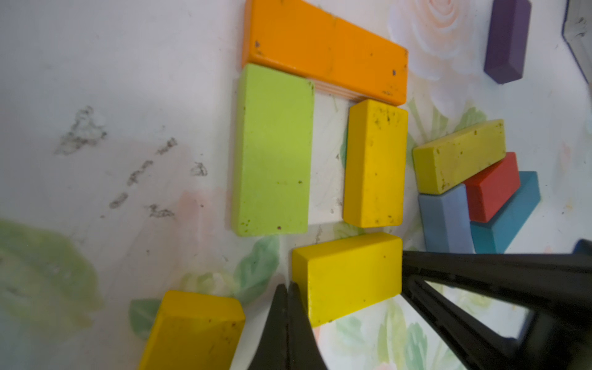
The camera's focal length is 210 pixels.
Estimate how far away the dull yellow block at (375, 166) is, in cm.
10.0
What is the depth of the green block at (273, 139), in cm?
7.7
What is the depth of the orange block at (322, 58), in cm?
8.8
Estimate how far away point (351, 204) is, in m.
0.108
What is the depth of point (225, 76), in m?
0.086
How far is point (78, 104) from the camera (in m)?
0.067
